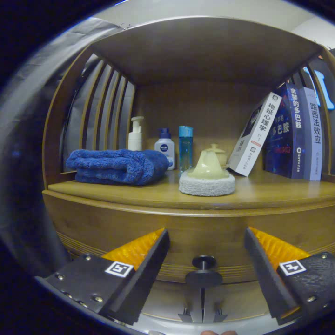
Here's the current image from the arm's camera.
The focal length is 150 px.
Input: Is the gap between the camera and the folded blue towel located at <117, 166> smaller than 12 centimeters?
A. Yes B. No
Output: B
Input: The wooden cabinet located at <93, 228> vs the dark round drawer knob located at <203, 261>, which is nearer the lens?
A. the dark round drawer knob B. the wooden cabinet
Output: A
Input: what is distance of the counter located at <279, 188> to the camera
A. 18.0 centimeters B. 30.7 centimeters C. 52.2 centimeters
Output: A
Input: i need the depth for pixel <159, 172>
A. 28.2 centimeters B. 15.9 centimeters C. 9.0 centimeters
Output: A
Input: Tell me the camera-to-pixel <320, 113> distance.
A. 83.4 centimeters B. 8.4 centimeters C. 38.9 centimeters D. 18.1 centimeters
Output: D
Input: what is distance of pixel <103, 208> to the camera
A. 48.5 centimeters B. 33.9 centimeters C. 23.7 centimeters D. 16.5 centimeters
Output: D
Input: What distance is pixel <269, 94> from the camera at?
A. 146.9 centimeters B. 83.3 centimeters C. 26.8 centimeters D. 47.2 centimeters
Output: C
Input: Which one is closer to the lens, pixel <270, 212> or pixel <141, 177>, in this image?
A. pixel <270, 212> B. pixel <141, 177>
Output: A
